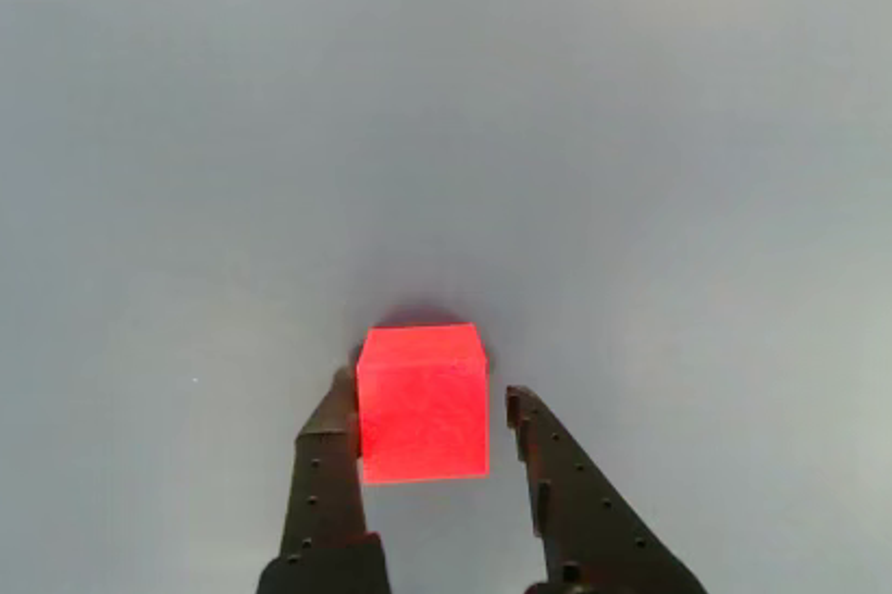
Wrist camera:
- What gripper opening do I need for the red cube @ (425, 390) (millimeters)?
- Around 31 mm across.
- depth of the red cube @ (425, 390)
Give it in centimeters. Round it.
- Depth: 13 cm.
